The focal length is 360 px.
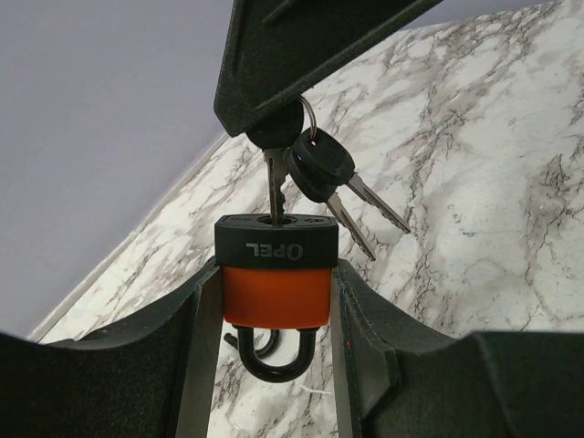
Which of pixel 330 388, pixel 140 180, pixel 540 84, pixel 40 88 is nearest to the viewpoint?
pixel 330 388

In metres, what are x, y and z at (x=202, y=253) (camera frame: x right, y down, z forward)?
(-0.118, 0.037, 0.451)

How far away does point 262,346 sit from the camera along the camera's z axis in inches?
12.56

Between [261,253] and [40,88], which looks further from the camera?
[40,88]

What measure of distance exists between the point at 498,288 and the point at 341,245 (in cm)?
14.4

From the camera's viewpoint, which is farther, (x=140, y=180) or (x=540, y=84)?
(x=140, y=180)

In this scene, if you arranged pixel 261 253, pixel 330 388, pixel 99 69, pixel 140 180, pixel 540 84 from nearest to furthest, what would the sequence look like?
pixel 261 253 → pixel 330 388 → pixel 540 84 → pixel 99 69 → pixel 140 180

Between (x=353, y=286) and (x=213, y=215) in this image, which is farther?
(x=213, y=215)

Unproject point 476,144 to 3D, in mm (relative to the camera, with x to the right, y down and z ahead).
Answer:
(185, -81, 362)

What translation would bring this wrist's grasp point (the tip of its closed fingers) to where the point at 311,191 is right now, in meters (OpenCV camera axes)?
(0.013, -0.030, -0.022)

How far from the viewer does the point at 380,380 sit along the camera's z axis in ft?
0.210

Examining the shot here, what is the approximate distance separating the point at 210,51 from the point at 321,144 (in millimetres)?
607

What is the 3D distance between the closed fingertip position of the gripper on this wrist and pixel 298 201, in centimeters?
28.7

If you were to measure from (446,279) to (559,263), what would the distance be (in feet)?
0.251

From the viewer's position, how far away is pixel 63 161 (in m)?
0.508

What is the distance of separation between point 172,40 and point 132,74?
0.092 meters

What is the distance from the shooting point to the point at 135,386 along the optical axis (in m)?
0.061

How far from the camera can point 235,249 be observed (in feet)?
0.420

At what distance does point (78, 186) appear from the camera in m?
0.529

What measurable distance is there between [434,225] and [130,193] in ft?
1.578

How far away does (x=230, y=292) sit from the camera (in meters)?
0.132

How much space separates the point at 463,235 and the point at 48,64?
1.803 ft

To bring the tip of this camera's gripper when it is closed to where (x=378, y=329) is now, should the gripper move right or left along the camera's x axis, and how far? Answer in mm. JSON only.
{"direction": "right", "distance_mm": 25}

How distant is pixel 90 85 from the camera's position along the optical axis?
514 mm

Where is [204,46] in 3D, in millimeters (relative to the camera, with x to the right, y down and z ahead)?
(-160, -315, 629)

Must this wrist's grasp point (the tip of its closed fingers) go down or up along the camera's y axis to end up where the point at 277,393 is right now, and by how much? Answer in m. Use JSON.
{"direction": "down", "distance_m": 0.116}

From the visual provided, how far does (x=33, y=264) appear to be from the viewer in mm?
506
